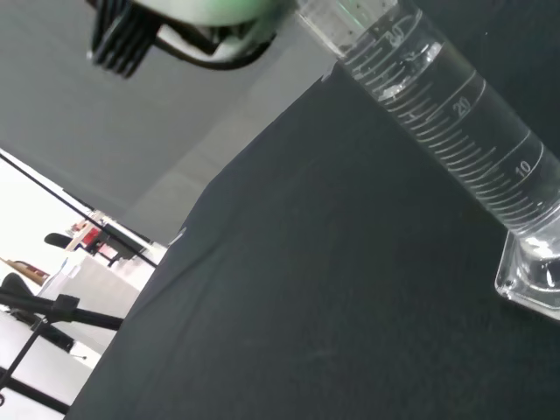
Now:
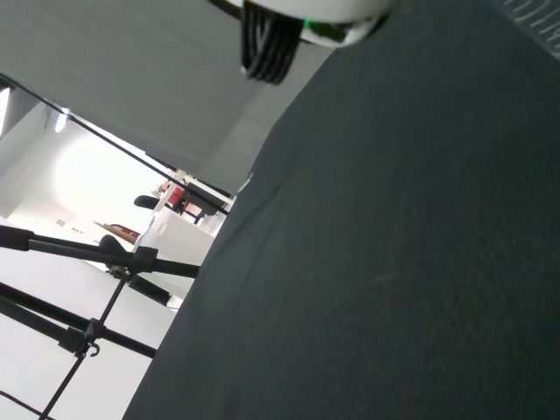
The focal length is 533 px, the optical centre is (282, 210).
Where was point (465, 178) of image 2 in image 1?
[396, 269]
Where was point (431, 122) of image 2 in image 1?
[367, 210]
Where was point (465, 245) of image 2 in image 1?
[396, 331]
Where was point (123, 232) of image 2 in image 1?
[28, 270]
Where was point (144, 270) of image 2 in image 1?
[63, 320]
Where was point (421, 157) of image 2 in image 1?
[357, 242]
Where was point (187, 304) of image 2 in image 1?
[106, 361]
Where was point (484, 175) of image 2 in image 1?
[413, 268]
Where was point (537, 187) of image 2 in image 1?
[457, 287]
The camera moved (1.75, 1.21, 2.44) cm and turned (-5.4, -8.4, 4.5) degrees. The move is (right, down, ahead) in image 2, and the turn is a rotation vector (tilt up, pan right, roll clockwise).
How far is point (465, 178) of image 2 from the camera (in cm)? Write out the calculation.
Same point in image 1: (396, 269)
Lens distortion: small
With the camera's turn undone = (396, 269) rotated by (5.4, 8.4, -4.5) degrees = (483, 207)
Shift in y = 207 - 178 = 29 px
Pixels from centre = 207 - 210 = -3 px
Depth = (focal length * move down - pixels from centre * move ahead) / shift = (533 * 1.21 - (-3) * 2.44) / 29 = (644.93 - (-7.32)) / 29 = 652.25 / 29 = 22.5 cm
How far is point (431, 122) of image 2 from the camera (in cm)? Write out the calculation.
Same point in image 1: (367, 210)
Lens distortion: small
With the camera's turn undone = (367, 210) rotated by (5.4, 8.4, -4.5) degrees = (448, 149)
Shift in y = 149 - 122 = 27 px
Pixels from centre = 149 - 210 = -61 px
Depth = (focal length * move down - pixels from centre * move ahead) / shift = (533 * 1.21 - (-61) * 2.44) / 27 = (644.93 - (-148.84)) / 27 = 793.77 / 27 = 29.4 cm
